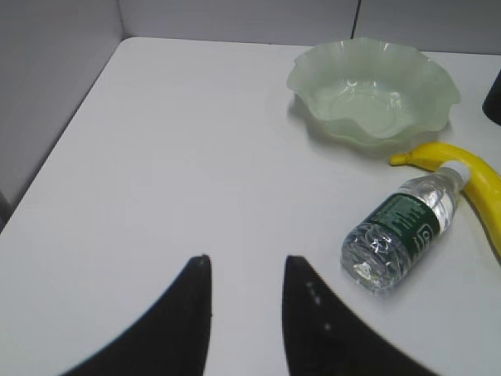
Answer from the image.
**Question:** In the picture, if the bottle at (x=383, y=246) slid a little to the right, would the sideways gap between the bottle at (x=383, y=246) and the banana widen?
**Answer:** no

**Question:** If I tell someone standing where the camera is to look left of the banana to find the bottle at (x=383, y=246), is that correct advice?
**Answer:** yes

